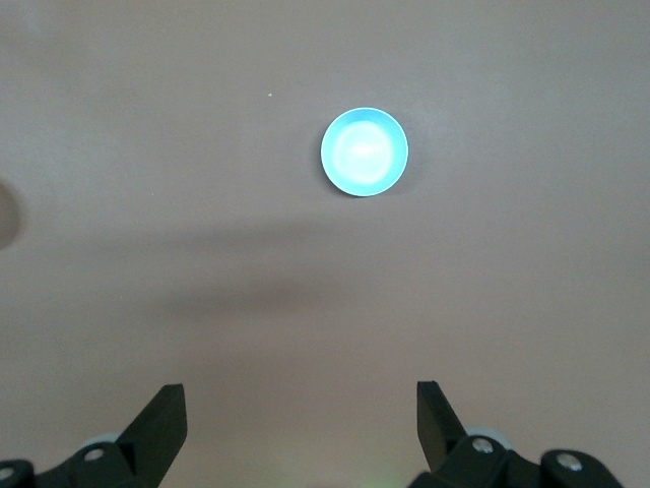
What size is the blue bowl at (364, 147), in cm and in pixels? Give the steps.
Real size ≈ 12.4 cm
Opposite edges: (364, 108), (364, 195)
Size in pixels = 195 − 108 = 87 px
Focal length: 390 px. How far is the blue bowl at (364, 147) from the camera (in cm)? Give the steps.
Depth = focal length × real size / size in pixels = 390 × 12.4 / 87 = 55.6 cm
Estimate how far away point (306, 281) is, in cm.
62.6
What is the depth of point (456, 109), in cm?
57.1
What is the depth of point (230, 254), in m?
0.620
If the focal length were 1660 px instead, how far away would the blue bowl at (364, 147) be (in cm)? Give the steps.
Depth = focal length × real size / size in pixels = 1660 × 12.4 / 87 = 236.6 cm
